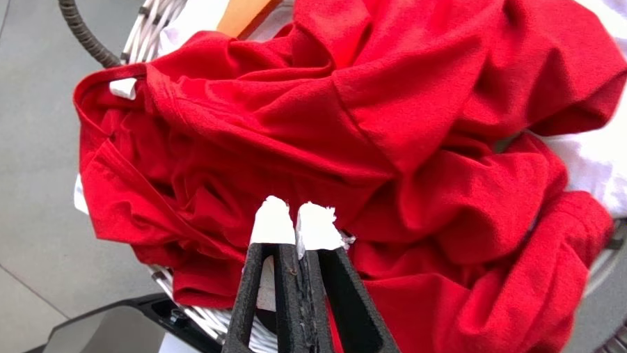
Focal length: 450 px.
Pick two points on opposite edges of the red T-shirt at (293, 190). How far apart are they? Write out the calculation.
Physical size ≈ 27.8 cm
Edges: (84, 190), (566, 190)
Size in the image = 566 - 84 = 482 px
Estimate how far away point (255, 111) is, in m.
0.223
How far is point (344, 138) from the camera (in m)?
0.205
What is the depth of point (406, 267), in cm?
24.0
